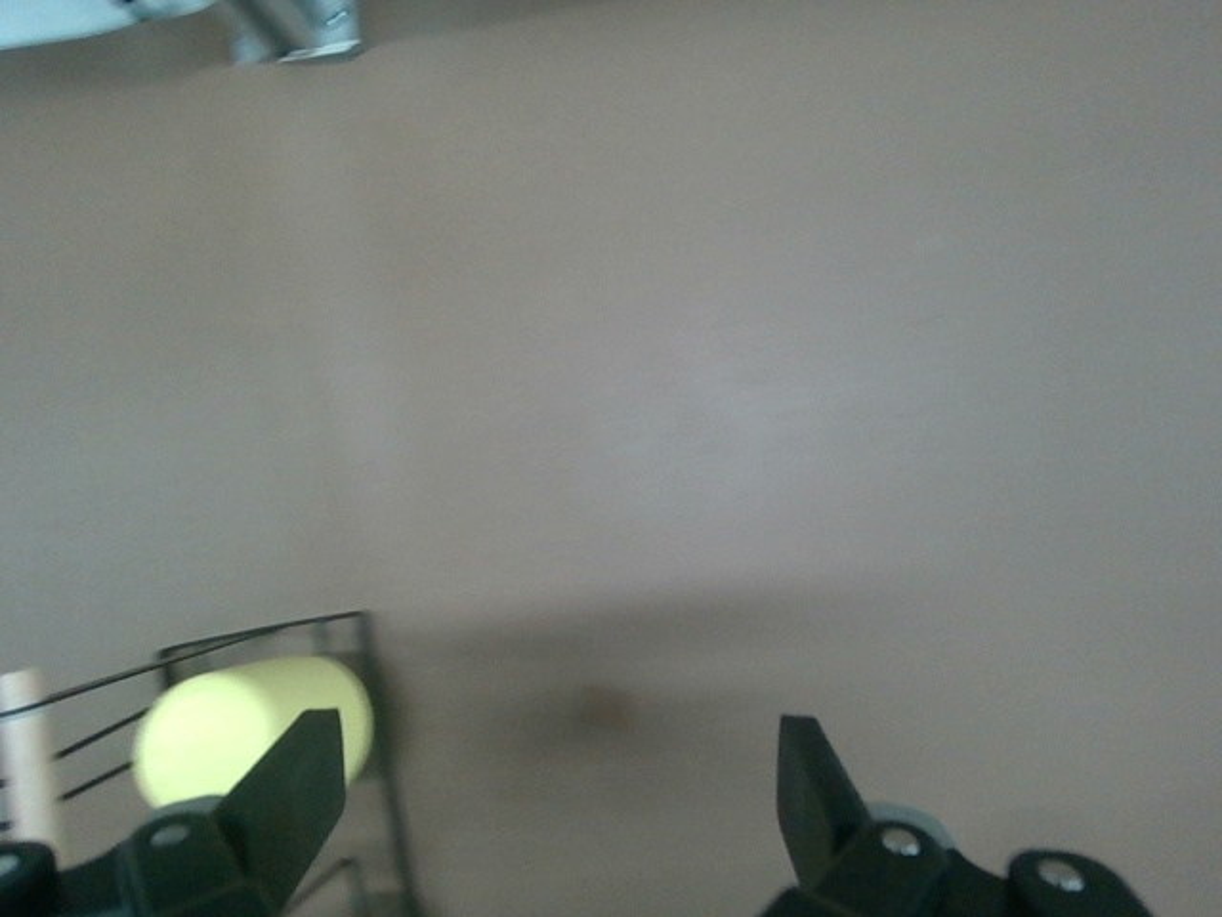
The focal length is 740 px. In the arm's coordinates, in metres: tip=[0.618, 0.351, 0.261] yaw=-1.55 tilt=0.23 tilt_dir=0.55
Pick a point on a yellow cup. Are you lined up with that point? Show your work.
Yellow cup: at (220, 730)
Where the gripper would land: (648, 602)
Error right in the image ≈ -0.169 m
Error up in the image ≈ -0.038 m
Image right, in the arm's axes = (cos(yaw), sin(yaw)) = (cos(-1.55), sin(-1.55)) = (0.021, -1.000)
Image up, in the arm's axes = (-sin(yaw), cos(yaw)) = (1.000, 0.021)
Move = error right * image right + error up * image up = -0.169 * (0.021, -1.000) + (-0.038) * (1.000, 0.021) = (-0.042, 0.168) m
Target = tip + move = (0.618, 0.351) + (-0.042, 0.168) = (0.576, 0.519) m
Length of the move = sqrt((-0.042)^2 + 0.168^2) = 0.173 m
Lined up (within 0.02 m)? 0.173 >= 0.02, so no
